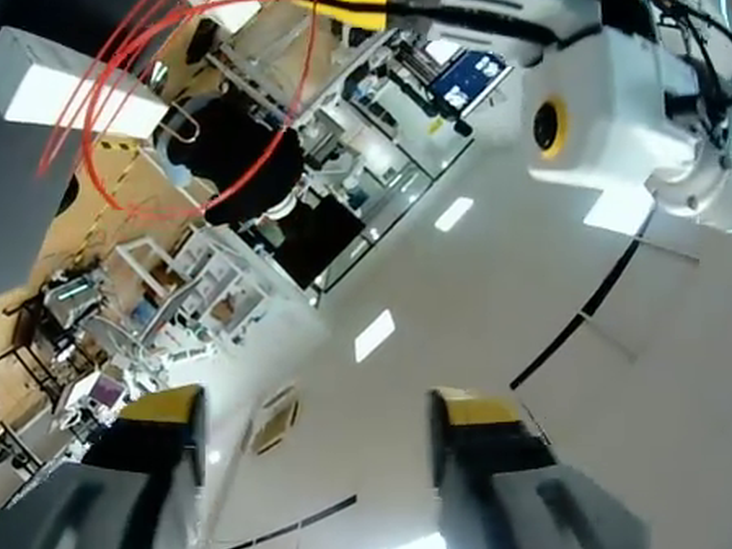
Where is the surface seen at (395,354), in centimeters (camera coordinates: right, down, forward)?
(29.8, 78.3, 331.6)

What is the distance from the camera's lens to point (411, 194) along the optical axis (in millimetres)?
6316

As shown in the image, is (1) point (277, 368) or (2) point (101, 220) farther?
(1) point (277, 368)

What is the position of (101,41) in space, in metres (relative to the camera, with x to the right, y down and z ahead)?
(-0.342, -0.308, 0.274)

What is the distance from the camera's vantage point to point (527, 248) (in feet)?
9.042

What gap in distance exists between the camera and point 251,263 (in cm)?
492.2

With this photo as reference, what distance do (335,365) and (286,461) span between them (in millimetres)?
1424

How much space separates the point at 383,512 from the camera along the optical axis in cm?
175.3

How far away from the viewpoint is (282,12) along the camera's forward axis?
181.2cm

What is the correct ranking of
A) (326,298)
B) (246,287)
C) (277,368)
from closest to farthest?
(246,287), (277,368), (326,298)

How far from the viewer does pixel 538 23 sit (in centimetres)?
10.3

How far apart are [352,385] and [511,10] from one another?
11.838 feet

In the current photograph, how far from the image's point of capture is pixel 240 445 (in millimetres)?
4171

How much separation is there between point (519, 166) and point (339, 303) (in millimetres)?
3691

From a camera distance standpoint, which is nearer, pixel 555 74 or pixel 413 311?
pixel 555 74

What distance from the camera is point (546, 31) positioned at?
10.7 cm

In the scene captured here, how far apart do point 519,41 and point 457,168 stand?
6.328 meters

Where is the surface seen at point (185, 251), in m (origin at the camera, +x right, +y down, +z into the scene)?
(-2.520, -0.289, 4.336)

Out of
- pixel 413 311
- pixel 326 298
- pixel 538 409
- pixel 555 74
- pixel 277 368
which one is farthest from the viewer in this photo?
pixel 326 298

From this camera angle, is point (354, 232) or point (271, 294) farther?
point (271, 294)

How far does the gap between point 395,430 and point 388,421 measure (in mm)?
166

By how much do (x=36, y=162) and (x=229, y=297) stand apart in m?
4.599

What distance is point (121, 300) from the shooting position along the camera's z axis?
3.714 metres
